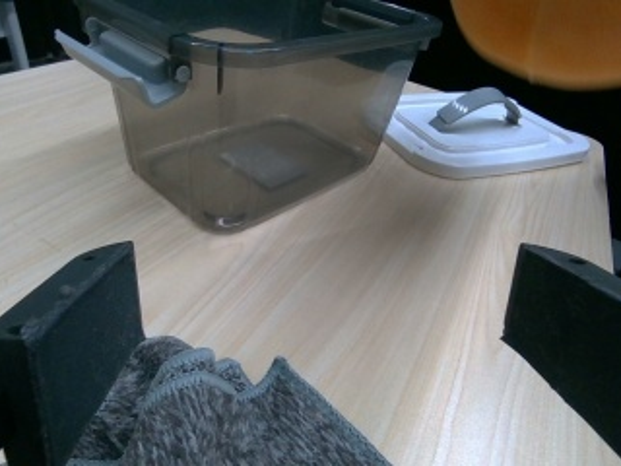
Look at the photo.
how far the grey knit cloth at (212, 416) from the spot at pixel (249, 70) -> approx 0.161 m
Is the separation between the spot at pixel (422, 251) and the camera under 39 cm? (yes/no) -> yes
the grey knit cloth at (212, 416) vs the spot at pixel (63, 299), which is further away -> It's the grey knit cloth at (212, 416).
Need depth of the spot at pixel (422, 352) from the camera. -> Roughly 0.238 m from the viewpoint.
